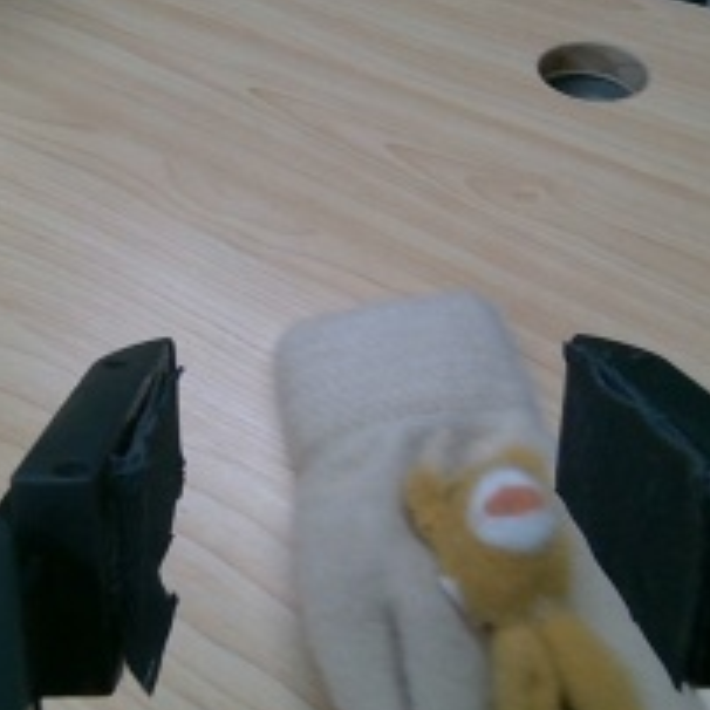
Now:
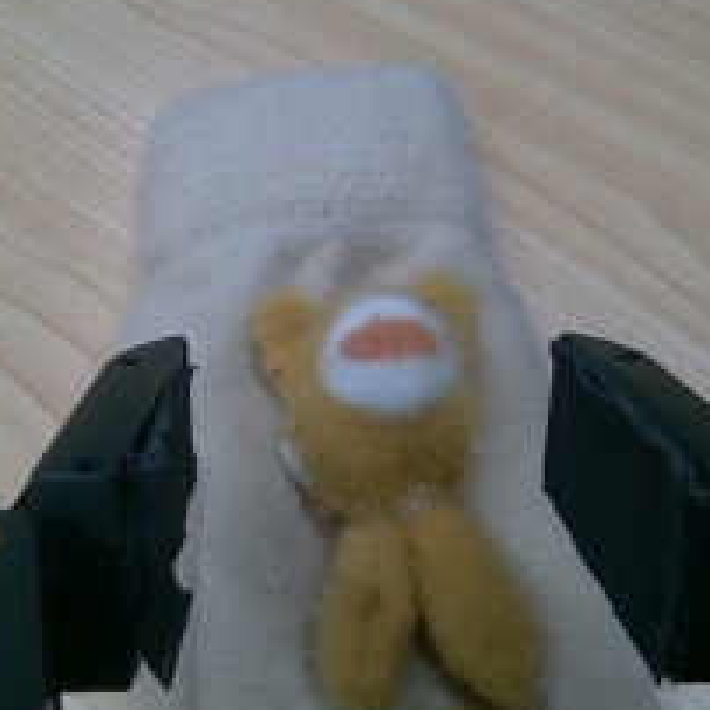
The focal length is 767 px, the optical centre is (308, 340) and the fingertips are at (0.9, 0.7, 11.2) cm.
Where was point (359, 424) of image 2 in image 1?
[504, 559]
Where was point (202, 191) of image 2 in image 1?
[339, 397]
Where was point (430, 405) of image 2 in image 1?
[547, 541]
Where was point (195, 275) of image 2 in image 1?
[350, 461]
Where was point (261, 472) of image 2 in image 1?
[434, 599]
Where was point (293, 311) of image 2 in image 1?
[428, 482]
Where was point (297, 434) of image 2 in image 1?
[455, 570]
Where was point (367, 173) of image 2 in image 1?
[457, 378]
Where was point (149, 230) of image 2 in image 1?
[300, 426]
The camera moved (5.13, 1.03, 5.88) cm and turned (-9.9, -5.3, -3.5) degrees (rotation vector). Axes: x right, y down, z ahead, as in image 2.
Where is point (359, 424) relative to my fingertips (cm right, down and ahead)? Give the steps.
In image 1: (504, 559)
Lens distortion: small
Corrected for the turn = (504, 559) rotated by (9.9, 5.3, 3.5) degrees = (564, 439)
Shift in x = 564 - 359 = 205 px
Pixels from centre = 564 - 308 = 256 px
Depth = (focal length * move right - pixels from centre * move ahead) / shift = (767 * 5.13 - 256 * 5.88) / 205 = (3934.71 - 1505.28) / 205 = 2429.43 / 205 = 11.9 cm
Right of the camera = (x - centre x) * depth / focal length = (359 - 308) * 11.9 / 767 = 0.8 cm
Down from the camera = (y - centre y) * depth / focal length = (424 - 340) * 11.9 / 767 = 1.3 cm
Offset = (right, down, depth) - fingertips = (0.8, 1.3, 11.9) - (0.9, 0.7, 11.2) = (-0.1, 0.6, 0.7) cm
Between the fingers? yes
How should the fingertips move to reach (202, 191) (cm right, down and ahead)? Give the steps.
In image 1: (339, 397)
Lens distortion: small
Corrected for the turn = (339, 397) rotated by (9.9, 5.3, 3.5) degrees = (411, 268)
Shift in x = 411 - 202 = 209 px
Pixels from centre = 411 - 308 = 103 px
Depth = (focal length * move right - pixels from centre * move ahead) / shift = (767 * 5.13 - 103 * 5.88) / 209 = (3934.71 - 605.64) / 209 = 3329.07 / 209 = 15.9 cm
Right of the camera = (x - centre x) * depth / focal length = (202 - 308) * 15.9 / 767 = -2.2 cm
Down from the camera = (y - centre y) * depth / focal length = (191 - 340) * 15.9 / 767 = -3.1 cm
Offset = (right, down, depth) - fingertips = (-2.2, -3.1, 15.9) - (0.9, 0.7, 11.2) = (-3.1, -3.8, 4.7) cm
Between the fingers? no
